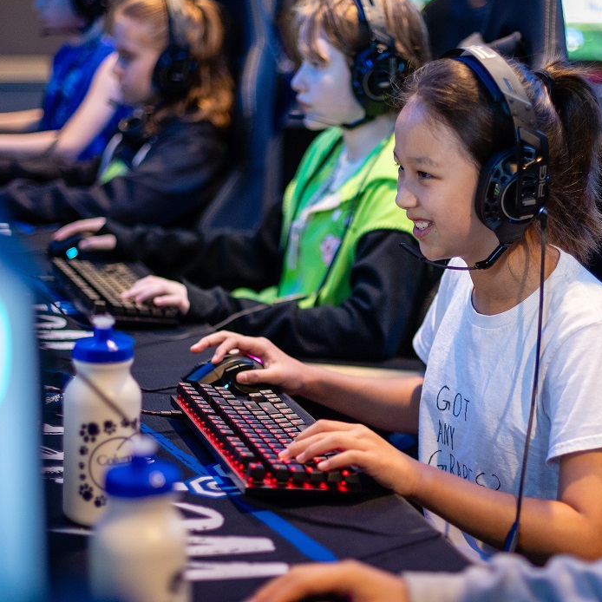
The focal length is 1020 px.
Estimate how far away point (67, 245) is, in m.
2.05
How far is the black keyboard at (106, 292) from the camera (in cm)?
177.7
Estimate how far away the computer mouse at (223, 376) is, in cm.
132.0
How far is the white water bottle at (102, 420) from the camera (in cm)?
90.6
